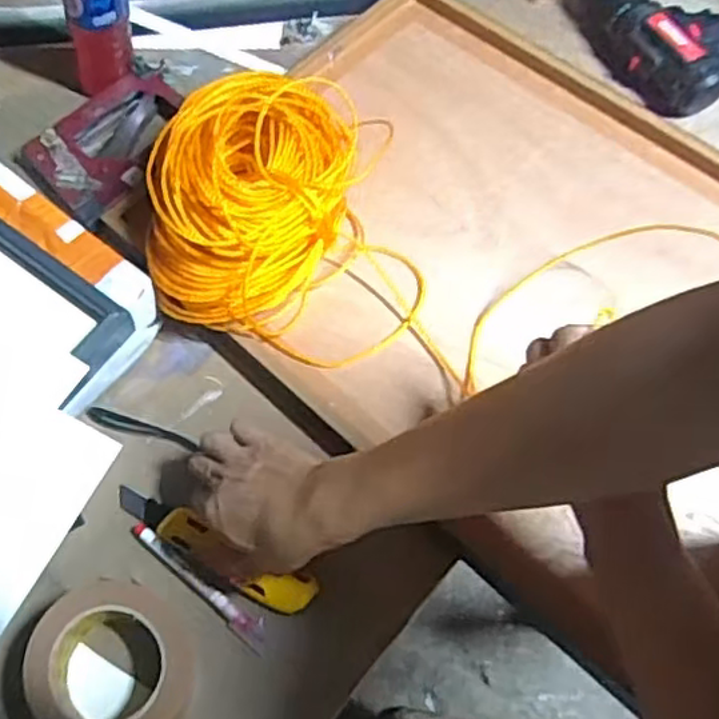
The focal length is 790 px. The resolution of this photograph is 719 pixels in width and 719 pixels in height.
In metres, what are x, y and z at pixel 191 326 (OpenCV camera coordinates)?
(-0.149, -0.029, 0.672)

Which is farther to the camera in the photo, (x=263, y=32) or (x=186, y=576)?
(x=263, y=32)

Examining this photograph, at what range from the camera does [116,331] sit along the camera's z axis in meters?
0.581

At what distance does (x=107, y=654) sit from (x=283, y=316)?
1.008 feet

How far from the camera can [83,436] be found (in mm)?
502

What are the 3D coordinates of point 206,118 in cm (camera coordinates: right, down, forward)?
(-13.2, -20.0, 65.5)

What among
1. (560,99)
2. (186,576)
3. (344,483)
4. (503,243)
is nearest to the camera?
(344,483)

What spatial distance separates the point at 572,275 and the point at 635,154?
15.2 centimetres

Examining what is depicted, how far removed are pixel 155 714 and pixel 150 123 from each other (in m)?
0.562

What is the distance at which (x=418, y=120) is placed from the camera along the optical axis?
2.662 ft

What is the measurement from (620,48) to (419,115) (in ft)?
0.699

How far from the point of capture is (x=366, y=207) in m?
0.749

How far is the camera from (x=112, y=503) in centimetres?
61.5

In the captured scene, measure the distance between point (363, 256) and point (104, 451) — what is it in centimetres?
31.4

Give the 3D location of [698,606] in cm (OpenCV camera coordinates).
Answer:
(18.4, 14.1, 49.5)

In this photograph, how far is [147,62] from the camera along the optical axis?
83.7 centimetres

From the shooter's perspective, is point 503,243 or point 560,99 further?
point 560,99

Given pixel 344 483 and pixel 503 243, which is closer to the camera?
pixel 344 483

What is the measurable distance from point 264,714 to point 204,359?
0.291 metres

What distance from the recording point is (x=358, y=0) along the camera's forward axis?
35.93 inches

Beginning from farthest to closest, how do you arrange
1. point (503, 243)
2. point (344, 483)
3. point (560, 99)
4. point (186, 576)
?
point (560, 99) → point (503, 243) → point (186, 576) → point (344, 483)

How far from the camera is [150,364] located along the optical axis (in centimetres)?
69.0

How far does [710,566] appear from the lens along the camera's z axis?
24.22 inches
